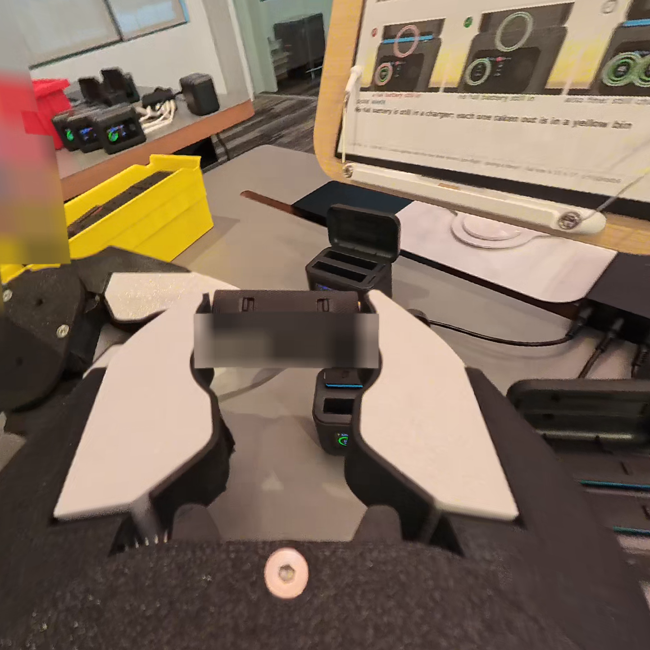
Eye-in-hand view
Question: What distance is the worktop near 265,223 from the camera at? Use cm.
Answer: 52.6

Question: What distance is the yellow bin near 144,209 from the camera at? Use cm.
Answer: 41.7

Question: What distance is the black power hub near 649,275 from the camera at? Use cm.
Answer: 32.4

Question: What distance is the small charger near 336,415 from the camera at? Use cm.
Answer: 23.7

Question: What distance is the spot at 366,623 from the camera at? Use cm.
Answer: 4.6

